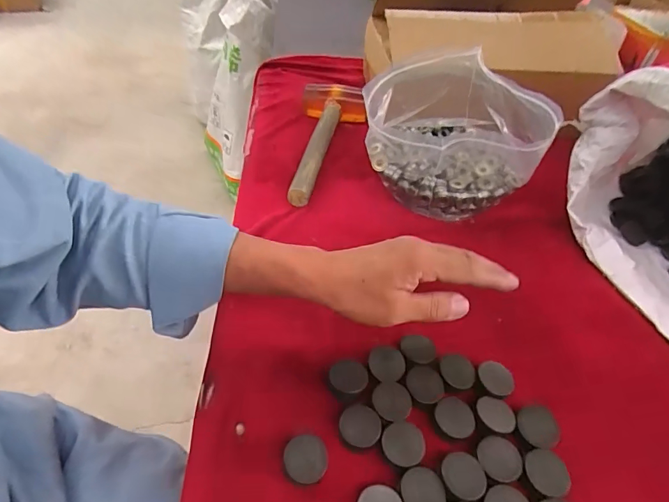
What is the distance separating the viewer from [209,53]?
1.833 metres

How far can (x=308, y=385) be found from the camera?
0.371 meters

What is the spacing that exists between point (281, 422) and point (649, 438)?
0.989ft

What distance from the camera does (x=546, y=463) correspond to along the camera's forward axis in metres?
0.323

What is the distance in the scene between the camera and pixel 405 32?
679mm

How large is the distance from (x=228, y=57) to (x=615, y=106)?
126.0 cm

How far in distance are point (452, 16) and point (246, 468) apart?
687 millimetres

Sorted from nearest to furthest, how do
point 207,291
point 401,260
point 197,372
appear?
point 401,260
point 207,291
point 197,372

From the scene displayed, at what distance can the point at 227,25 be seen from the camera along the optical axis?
1350 mm

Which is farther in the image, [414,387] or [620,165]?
[620,165]

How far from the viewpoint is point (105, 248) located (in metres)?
0.335

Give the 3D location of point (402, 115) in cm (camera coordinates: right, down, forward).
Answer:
(8.9, -17.8, 55.5)

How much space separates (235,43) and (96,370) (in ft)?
3.476

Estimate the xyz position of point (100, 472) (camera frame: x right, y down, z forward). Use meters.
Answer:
(-0.208, 0.197, 0.378)

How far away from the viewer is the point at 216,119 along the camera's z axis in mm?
1771

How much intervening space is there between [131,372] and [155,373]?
0.068 meters

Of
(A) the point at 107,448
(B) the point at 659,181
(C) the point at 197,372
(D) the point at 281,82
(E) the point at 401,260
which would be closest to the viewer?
(E) the point at 401,260

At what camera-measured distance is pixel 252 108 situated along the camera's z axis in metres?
0.771

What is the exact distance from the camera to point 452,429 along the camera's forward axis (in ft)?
1.135

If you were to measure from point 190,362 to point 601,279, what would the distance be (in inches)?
39.43

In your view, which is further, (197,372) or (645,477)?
(197,372)

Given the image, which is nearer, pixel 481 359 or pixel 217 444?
pixel 217 444

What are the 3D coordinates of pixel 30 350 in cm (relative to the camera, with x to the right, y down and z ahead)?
(-81.7, 26.7, 113.9)
